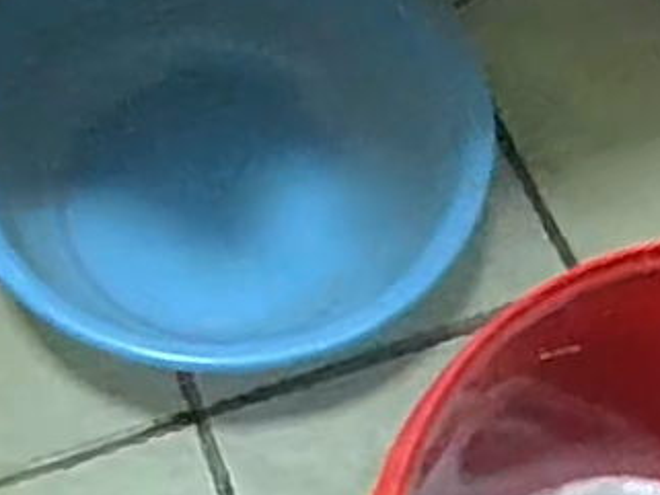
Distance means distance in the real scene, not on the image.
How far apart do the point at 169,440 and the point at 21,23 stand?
0.313 metres

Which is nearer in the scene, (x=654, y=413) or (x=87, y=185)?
(x=654, y=413)

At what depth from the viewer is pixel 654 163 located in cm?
101.5

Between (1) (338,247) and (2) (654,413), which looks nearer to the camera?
(2) (654,413)

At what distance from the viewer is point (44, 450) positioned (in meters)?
0.875

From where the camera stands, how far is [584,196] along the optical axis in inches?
39.09

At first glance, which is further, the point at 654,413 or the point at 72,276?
the point at 72,276

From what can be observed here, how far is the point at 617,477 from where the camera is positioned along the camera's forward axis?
0.730 meters

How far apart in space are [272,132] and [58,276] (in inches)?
7.63

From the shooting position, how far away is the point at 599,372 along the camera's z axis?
29.46 inches

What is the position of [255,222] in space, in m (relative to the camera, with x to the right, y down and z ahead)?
(-0.056, -0.018, 0.952)

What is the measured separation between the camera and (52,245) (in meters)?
0.904

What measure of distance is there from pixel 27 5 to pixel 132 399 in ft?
0.950

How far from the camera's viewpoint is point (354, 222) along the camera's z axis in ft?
3.132

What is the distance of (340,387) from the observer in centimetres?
91.6

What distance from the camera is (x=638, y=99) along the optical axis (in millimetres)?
1039

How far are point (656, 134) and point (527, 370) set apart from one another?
14.14 inches

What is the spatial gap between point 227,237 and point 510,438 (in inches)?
11.90

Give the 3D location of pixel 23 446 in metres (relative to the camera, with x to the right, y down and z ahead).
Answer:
(-0.218, 0.142, 0.878)

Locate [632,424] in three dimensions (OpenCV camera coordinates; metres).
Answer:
(0.183, 0.107, 0.744)

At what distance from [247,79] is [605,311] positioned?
0.352 metres
